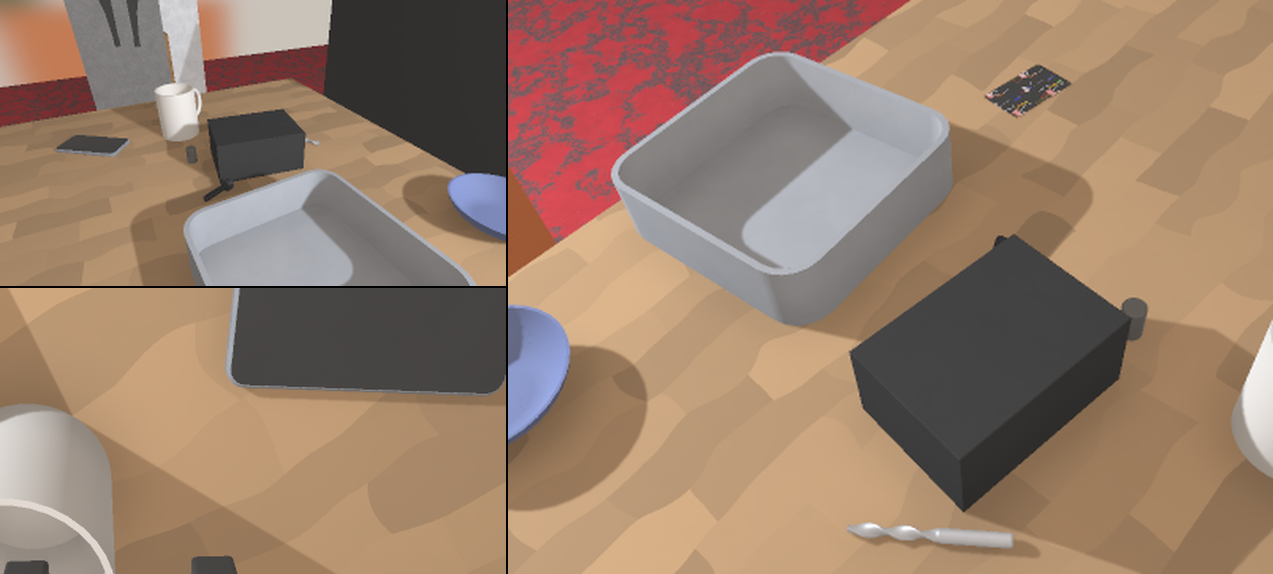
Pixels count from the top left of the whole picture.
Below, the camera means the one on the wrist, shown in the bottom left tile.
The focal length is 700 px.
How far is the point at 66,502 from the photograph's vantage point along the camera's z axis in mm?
278

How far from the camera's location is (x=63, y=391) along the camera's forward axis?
1.201 ft

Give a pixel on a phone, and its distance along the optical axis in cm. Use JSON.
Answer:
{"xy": [375, 318], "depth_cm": 37.8}

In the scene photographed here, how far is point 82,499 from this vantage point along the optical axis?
291 millimetres

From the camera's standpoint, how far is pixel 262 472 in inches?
16.01

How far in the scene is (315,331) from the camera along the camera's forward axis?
37.4cm
